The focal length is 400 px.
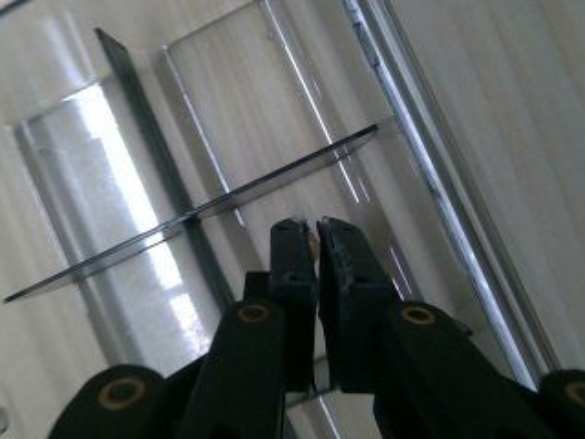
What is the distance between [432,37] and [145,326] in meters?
0.135

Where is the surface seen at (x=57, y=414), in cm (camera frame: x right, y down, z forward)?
(-8.6, 7.1, 14.0)

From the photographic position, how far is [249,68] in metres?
0.132

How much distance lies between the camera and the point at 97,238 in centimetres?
13.8

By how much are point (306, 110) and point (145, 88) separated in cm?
5.6

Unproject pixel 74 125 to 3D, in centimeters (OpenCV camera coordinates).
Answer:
(-7.8, -3.4, 13.8)

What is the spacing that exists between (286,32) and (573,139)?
0.096 meters

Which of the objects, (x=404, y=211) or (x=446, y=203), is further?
(x=404, y=211)

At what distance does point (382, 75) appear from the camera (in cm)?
9.3

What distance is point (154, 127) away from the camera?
0.135 m

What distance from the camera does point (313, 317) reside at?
0.247ft

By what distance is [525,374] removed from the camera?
90 millimetres

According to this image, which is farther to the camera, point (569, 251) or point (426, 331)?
point (569, 251)

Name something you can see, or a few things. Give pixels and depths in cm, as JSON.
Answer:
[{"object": "thin divider", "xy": [198, 214], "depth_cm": 12.4}]

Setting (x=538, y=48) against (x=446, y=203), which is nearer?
(x=446, y=203)

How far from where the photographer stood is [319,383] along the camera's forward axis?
131mm

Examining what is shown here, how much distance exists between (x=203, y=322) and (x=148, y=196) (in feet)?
0.156

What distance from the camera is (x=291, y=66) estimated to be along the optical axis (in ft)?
0.430
